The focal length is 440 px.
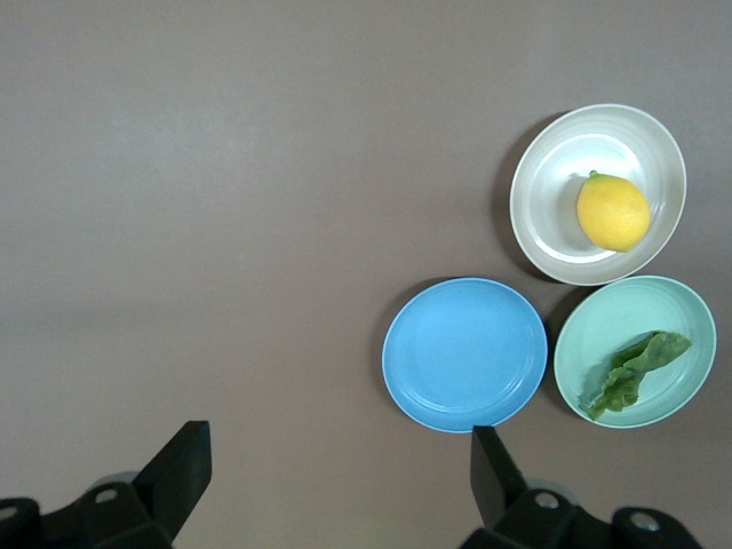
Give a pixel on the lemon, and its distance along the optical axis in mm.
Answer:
(614, 212), 453 mm

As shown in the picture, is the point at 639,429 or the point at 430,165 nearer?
the point at 430,165

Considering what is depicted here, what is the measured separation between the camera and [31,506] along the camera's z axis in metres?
0.099

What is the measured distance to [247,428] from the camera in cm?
56.9

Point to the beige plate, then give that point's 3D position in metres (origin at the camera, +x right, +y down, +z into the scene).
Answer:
(538, 233), at (0.194, -0.052, 0.508)

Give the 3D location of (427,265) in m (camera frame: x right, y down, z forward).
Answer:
(0.068, -0.016, 0.524)

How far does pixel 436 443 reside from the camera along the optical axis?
22.81 inches

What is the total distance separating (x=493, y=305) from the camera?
52.5cm

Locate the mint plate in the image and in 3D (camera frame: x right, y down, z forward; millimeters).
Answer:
(678, 312), at (376, 41, 534)

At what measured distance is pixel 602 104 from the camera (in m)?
0.462

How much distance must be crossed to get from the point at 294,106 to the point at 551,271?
34.2 cm

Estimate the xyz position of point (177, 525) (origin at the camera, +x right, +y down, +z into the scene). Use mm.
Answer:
(-54, 70, 124)

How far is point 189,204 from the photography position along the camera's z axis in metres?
0.502

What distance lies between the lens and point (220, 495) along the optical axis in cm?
59.1

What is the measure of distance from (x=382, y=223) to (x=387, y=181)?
48 millimetres

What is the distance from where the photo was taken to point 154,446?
572 mm

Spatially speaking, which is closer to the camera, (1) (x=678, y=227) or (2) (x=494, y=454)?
(2) (x=494, y=454)

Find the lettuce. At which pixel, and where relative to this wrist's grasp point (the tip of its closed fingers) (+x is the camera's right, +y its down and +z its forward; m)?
[635, 370], offset (0.336, 0.049, 0.375)

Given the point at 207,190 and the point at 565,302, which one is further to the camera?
the point at 565,302

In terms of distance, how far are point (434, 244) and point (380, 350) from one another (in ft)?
0.479

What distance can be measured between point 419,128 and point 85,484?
24.52 inches
